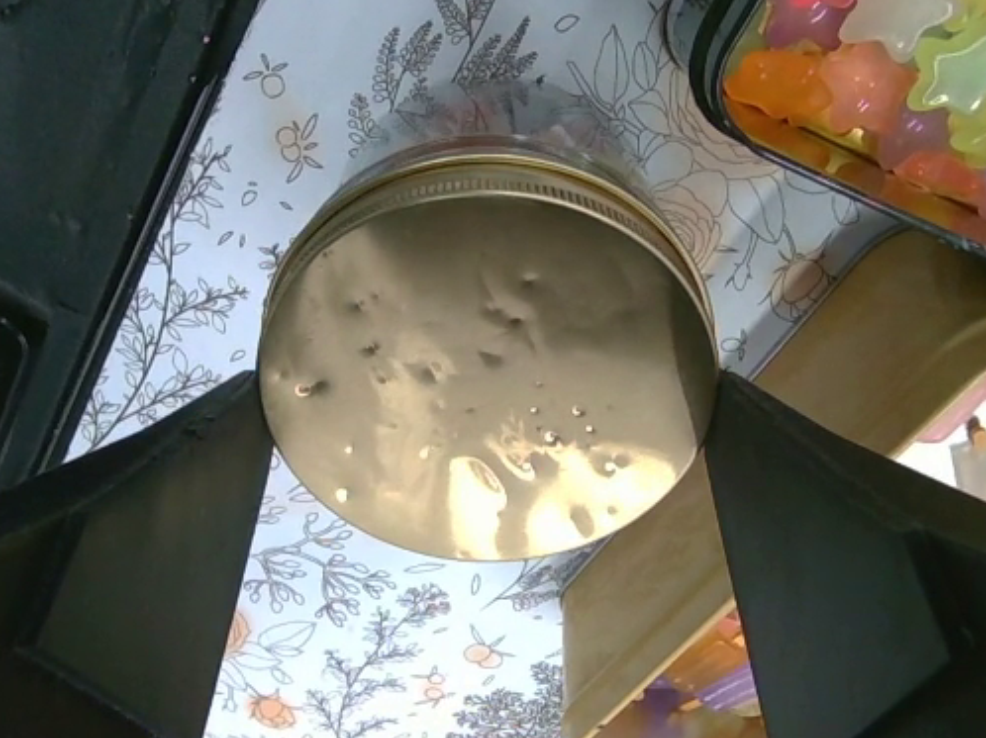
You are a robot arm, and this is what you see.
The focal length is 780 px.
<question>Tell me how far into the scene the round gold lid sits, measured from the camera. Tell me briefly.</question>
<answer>Roughly 13.1 cm from the viewpoint.</answer>
